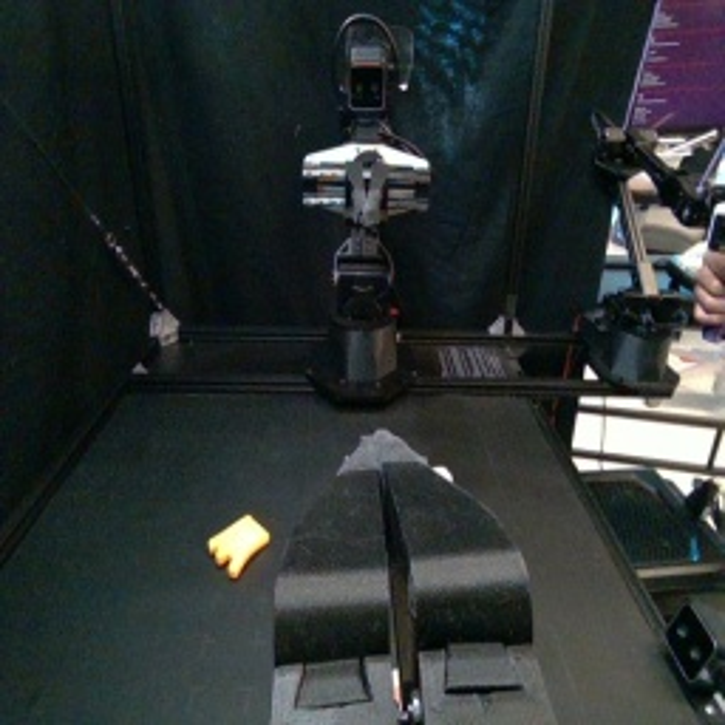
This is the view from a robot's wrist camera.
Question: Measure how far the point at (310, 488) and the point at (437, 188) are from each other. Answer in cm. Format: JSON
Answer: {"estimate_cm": 61.9}

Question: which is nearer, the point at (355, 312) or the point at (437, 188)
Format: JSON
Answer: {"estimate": "point at (355, 312)"}

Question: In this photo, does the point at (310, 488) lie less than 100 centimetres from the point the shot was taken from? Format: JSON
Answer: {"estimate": true}

